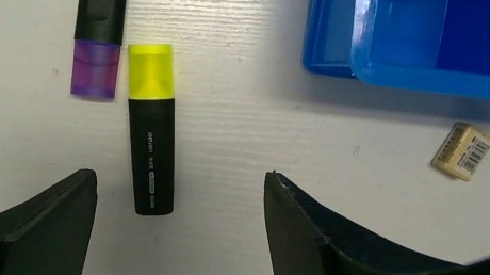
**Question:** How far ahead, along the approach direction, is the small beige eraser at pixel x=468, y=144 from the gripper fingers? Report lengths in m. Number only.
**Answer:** 0.081

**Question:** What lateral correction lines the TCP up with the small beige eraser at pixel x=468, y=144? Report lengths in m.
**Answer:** right: 0.179

